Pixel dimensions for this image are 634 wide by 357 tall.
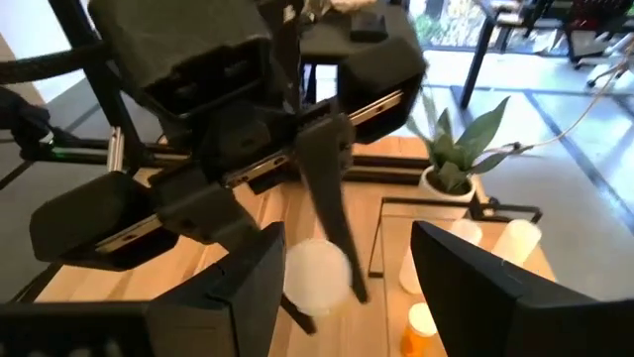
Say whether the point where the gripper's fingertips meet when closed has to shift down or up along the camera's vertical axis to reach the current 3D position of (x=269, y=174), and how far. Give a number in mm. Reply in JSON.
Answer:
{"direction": "up", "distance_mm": 21}

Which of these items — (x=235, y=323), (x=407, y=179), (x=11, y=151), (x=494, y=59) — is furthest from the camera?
(x=494, y=59)

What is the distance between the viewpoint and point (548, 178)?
1964 mm

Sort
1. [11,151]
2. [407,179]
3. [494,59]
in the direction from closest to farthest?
[407,179]
[11,151]
[494,59]

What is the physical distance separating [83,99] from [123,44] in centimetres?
318.2

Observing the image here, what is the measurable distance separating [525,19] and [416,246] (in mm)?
2145

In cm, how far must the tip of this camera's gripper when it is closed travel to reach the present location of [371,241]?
48.7

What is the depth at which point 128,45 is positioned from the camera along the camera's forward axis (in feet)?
0.341

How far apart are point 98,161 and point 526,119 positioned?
273.1 cm

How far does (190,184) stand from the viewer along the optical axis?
0.456 feet

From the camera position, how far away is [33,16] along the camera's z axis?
224.6cm

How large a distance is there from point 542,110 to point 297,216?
8.901ft

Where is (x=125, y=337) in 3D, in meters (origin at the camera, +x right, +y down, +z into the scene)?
(-0.023, 0.018, 0.036)

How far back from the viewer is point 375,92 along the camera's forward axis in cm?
15.7

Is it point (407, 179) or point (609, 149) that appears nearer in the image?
point (407, 179)

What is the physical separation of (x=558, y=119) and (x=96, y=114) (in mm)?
3551

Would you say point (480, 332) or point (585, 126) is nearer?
point (480, 332)

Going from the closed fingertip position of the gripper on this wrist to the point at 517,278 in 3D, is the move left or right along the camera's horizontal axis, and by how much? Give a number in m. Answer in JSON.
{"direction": "right", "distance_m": 0.030}

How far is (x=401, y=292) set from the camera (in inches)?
19.98

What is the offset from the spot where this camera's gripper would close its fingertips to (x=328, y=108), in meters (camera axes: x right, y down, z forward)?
(-0.008, -0.052, 0.043)

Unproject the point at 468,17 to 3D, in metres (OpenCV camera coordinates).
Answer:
(1.411, -1.578, 3.105)

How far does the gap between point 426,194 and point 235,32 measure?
1.807 ft

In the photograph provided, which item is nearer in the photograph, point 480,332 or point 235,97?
point 480,332

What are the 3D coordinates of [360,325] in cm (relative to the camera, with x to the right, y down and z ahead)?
(5.4, 21.3, 46.7)

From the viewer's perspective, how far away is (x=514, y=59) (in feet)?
10.748

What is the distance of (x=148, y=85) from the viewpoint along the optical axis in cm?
10.4

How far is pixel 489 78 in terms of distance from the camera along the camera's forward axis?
2.943 m
